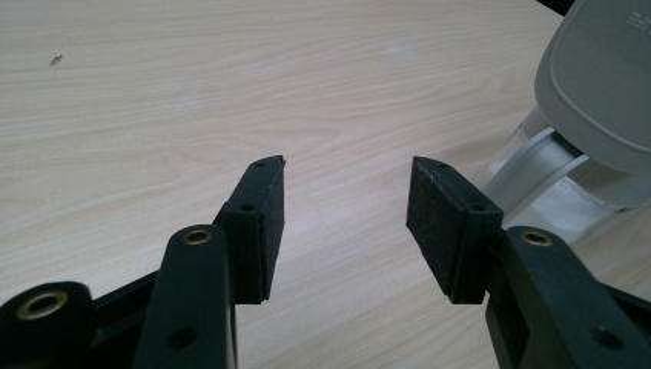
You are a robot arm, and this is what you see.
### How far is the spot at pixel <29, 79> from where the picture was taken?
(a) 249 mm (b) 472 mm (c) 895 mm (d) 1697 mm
(a) 249 mm

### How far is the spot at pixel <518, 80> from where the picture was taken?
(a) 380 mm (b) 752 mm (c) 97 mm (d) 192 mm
(a) 380 mm

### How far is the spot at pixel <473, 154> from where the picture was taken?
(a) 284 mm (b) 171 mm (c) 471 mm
(a) 284 mm

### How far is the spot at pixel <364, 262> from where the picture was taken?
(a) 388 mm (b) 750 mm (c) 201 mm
(c) 201 mm

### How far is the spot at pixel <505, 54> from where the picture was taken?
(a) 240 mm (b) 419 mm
(b) 419 mm

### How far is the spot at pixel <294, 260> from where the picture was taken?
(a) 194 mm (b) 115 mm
(a) 194 mm

